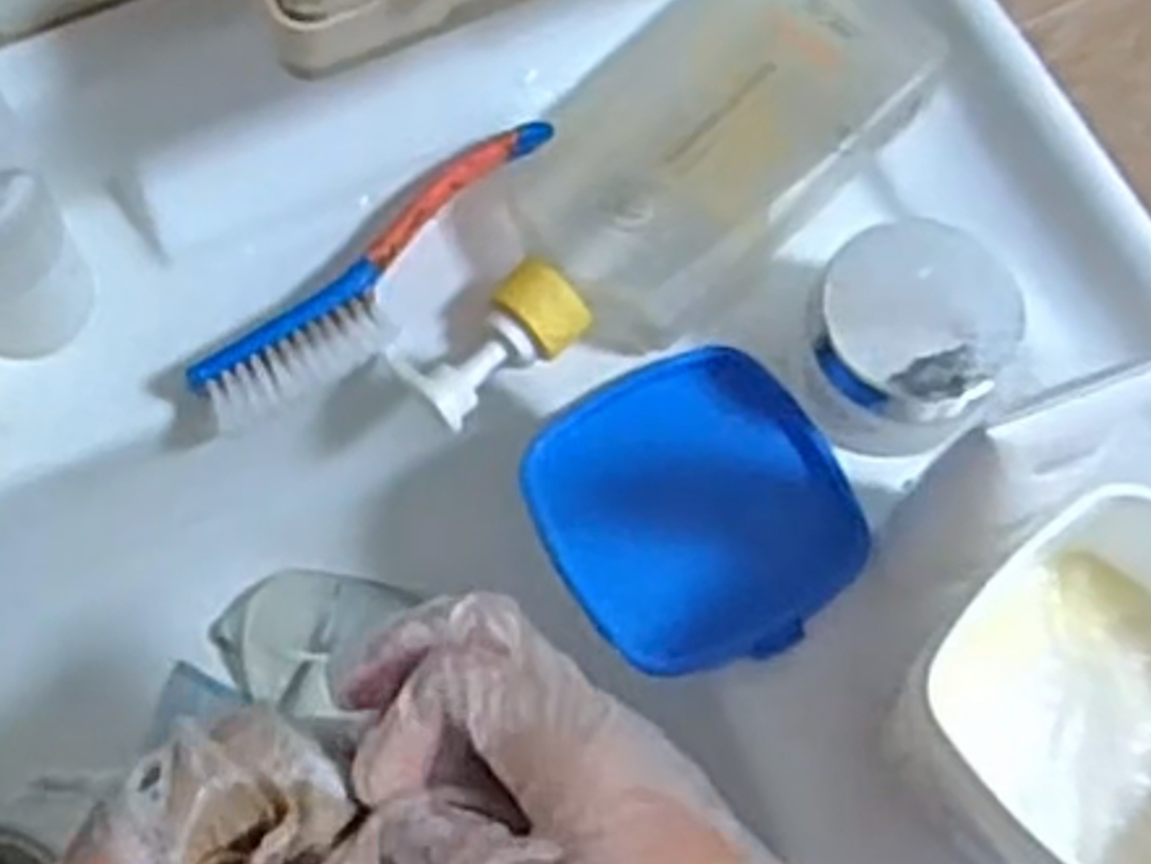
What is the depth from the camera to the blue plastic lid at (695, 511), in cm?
53.1
